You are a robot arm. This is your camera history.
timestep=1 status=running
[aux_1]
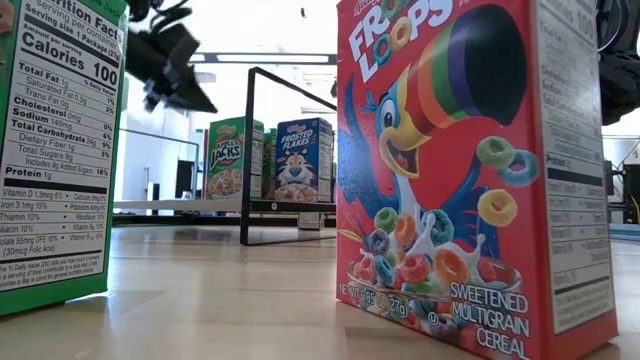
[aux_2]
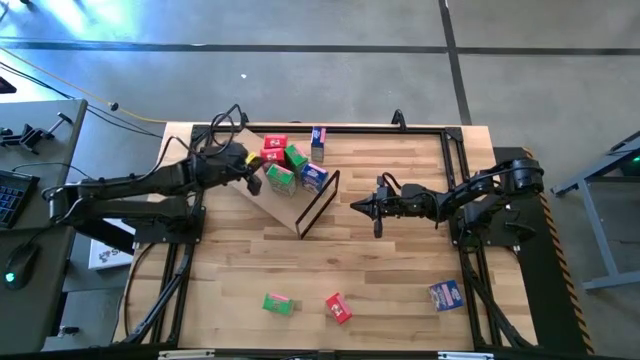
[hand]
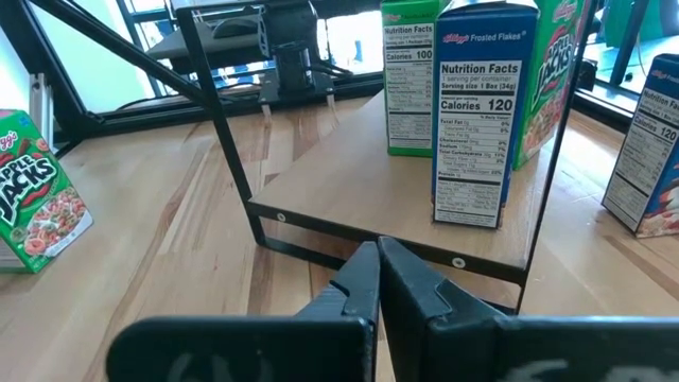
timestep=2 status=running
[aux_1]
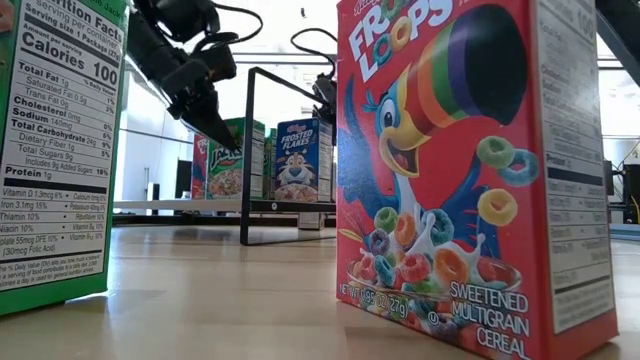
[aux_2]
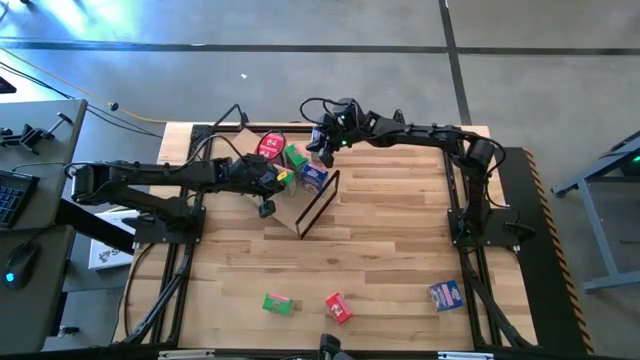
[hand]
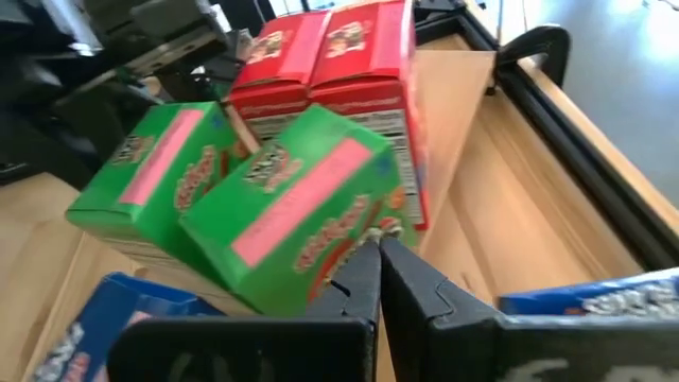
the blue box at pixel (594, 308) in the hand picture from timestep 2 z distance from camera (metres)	0.111
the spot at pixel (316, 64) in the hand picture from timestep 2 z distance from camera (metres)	0.161
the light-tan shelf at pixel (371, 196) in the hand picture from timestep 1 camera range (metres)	0.255
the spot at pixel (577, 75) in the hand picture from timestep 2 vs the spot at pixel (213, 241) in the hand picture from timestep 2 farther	spot at pixel (577, 75) in the hand picture from timestep 2
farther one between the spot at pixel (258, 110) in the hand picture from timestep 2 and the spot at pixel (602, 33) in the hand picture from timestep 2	spot at pixel (602, 33) in the hand picture from timestep 2
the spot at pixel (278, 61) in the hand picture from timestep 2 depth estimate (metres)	0.168
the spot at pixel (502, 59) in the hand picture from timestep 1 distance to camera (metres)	0.156
